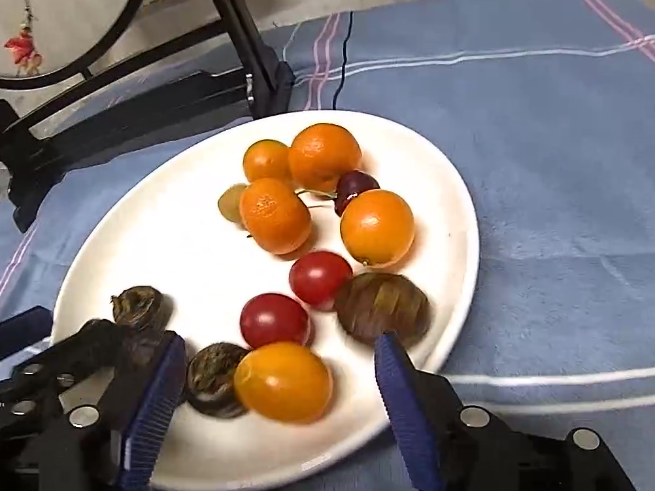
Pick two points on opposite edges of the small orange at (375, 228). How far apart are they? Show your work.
True span: about 3.6 cm
Opposite edges: (340, 228), (414, 228)
Apparent span = 414 - 340 = 74 px
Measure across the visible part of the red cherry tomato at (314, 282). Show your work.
True span: about 2.6 cm
Opposite edges: (303, 301), (333, 253)
Apparent span = sqrt((333 - 303)^2 + (301 - 253)^2) = 57 px
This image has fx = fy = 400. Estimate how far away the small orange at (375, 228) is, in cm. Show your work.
Distance from the camera = focal length * true span / apparent span = 400 * 3.6 / 74 = 19.5 cm
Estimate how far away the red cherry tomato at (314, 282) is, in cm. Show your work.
Distance from the camera = focal length * true span / apparent span = 400 * 2.6 / 57 = 18.2 cm
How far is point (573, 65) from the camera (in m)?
0.259
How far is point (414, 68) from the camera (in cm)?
34.0
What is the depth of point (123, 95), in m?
0.558
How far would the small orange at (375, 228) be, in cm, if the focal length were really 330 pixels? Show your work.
Distance from the camera = focal length * true span / apparent span = 330 * 3.6 / 74 = 16.1 cm
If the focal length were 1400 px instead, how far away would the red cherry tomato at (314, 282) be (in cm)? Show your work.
Distance from the camera = focal length * true span / apparent span = 1400 * 2.6 / 57 = 63.9 cm
